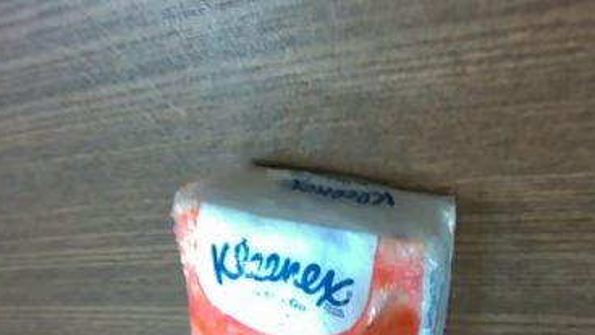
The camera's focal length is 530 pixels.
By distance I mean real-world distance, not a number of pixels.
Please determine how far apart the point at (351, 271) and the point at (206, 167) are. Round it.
approx. 6 centimeters
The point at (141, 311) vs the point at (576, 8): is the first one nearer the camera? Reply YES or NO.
NO
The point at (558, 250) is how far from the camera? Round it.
approx. 10 centimeters
